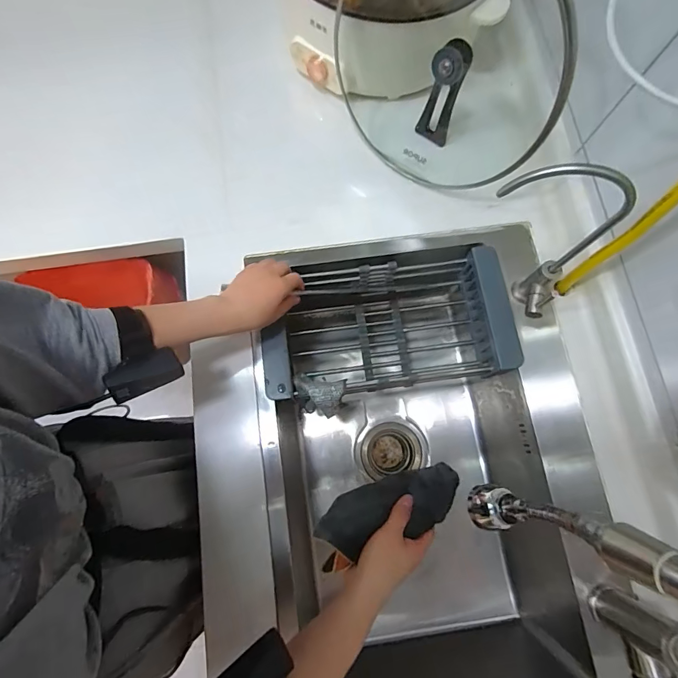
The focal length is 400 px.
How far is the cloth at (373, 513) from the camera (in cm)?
47.7
